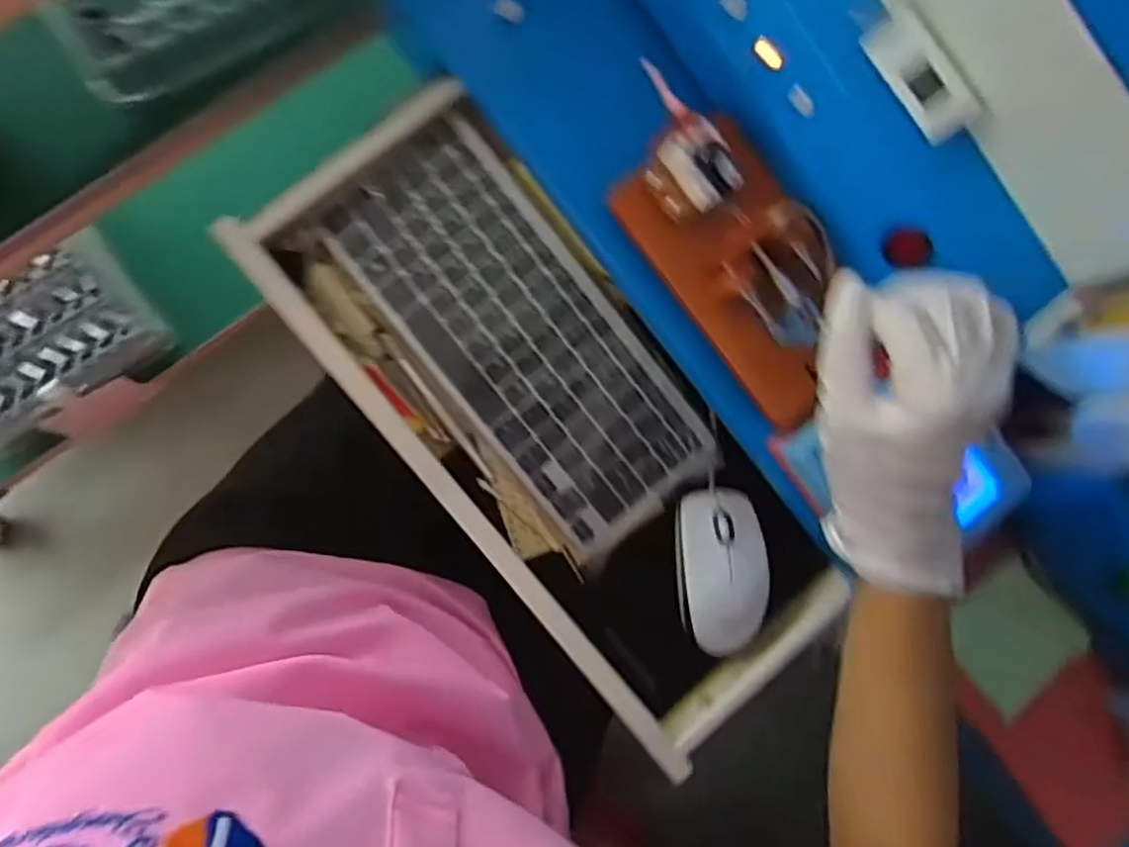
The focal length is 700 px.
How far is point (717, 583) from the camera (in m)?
0.451
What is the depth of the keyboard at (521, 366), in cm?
45.5
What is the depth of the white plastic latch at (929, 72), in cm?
33.7
